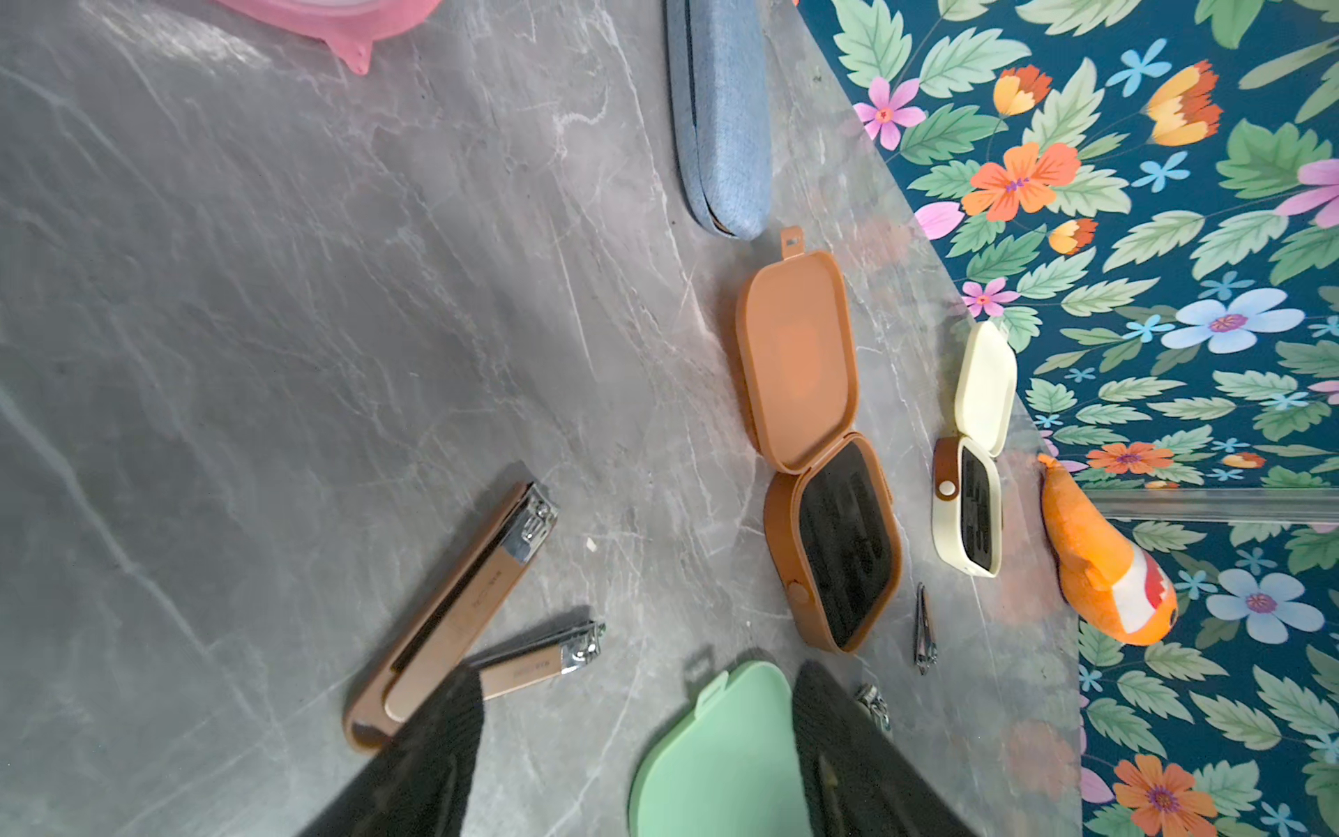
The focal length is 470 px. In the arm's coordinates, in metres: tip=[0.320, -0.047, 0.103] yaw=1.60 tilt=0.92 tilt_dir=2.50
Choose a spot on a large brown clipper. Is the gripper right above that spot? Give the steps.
Large brown clipper: pixel (452, 608)
Going straight down, the gripper lands at: (496, 624)
Error right in the image ≈ -0.014 m
Error up in the image ≈ 0.006 m
Image right, in the arm's axes = (cos(yaw), sin(yaw)) = (cos(1.60), sin(1.60)) = (-0.029, 1.000)
Image up, in the arm's axes = (-sin(yaw), cos(yaw)) = (-1.000, -0.029)
Move = error right · image right + error up · image up = -0.014 · (-0.029, 1.000) + 0.006 · (-1.000, -0.029) = (-0.006, -0.014) m
New position = tip + move = (0.320, -0.047) + (-0.006, -0.014) = (0.314, -0.061) m
Distance to move = √((-0.006)² + (-0.014)²) = 0.015 m
Lined up (within 0.02 m)? 0.015 < 0.02, so yes
